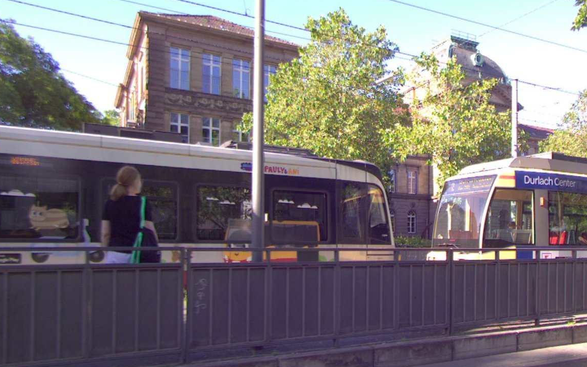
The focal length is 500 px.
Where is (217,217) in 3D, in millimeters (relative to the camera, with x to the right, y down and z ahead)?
(-1742, 786, 12221)

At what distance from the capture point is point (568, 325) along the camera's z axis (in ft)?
19.5

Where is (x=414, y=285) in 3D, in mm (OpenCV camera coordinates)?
(1311, 1059, 5257)

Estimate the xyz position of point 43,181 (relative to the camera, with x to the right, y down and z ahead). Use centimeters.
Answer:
(-534, 0, 1194)

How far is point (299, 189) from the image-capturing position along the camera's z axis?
12.3 m

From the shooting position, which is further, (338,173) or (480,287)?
(338,173)

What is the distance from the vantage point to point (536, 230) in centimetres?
1100

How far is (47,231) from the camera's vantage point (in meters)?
10.3

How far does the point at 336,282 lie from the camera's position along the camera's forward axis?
490 cm

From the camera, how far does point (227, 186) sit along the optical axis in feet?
37.6

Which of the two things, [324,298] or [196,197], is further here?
[196,197]

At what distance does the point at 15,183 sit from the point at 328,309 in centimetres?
977

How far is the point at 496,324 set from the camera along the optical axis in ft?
18.9

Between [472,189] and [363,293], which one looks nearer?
[363,293]

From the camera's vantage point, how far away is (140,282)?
13.9ft

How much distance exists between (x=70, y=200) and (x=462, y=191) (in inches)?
334

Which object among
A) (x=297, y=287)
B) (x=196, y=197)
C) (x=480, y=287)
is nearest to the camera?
(x=297, y=287)

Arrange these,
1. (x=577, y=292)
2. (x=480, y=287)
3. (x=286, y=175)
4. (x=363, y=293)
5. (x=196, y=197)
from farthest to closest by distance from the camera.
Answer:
1. (x=286, y=175)
2. (x=196, y=197)
3. (x=577, y=292)
4. (x=480, y=287)
5. (x=363, y=293)

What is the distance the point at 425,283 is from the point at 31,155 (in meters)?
8.22

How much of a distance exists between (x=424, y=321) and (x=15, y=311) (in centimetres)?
369

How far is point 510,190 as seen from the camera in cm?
1357

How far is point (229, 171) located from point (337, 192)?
8.90 feet

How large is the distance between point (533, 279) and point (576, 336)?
39.2 inches
